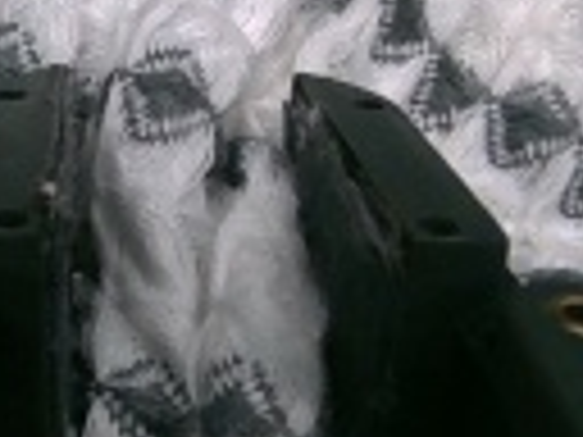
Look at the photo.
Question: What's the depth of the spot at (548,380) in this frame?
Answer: Approximately 75 mm.

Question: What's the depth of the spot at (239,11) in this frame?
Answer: Approximately 150 mm.

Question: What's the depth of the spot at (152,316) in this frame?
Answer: Approximately 107 mm.

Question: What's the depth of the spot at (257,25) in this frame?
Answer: Approximately 148 mm.

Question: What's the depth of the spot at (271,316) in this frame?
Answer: Approximately 107 mm.

